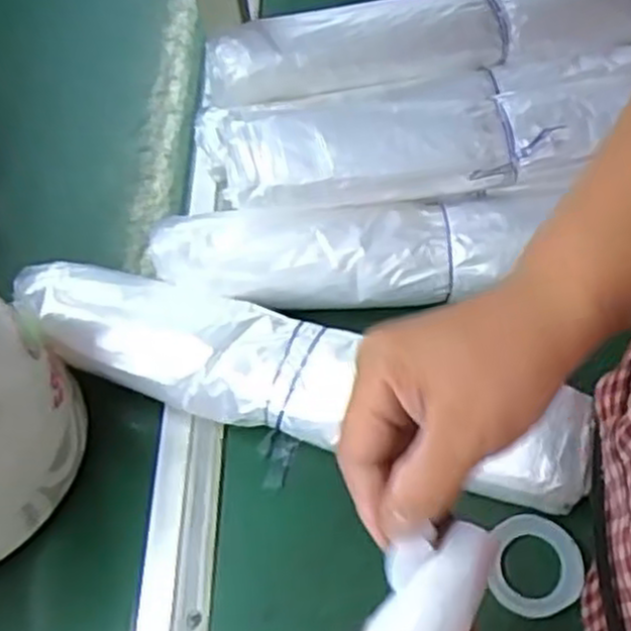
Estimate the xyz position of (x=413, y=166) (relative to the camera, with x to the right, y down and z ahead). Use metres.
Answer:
(0.067, -0.102, 0.519)

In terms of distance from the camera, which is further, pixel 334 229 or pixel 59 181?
pixel 59 181

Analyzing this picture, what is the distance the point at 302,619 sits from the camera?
47.1 centimetres

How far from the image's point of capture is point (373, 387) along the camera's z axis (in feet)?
0.966

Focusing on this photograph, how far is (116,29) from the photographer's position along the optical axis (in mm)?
759

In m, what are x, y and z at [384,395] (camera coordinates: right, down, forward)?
(0.027, 0.029, 0.292)

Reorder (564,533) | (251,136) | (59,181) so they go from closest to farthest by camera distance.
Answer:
(564,533) → (251,136) → (59,181)

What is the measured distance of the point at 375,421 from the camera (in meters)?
0.297

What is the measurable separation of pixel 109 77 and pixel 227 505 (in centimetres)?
41.2

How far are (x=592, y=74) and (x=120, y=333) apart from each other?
1.325 feet

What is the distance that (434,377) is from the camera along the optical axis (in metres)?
0.287

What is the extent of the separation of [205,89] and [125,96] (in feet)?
0.415

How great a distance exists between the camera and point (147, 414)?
1.765ft

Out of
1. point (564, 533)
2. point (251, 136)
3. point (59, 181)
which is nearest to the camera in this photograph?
point (564, 533)

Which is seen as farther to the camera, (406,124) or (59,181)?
(59,181)

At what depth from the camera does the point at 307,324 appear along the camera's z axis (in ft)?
1.695

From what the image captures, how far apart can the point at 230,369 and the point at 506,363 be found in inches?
9.60

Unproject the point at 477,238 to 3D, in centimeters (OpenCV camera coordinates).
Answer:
(11.4, -5.4, 53.1)

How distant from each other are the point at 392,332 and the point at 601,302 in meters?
0.082

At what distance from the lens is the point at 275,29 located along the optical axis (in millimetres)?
553

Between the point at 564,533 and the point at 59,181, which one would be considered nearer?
the point at 564,533

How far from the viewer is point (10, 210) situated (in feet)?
2.108

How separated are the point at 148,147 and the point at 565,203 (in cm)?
44.4
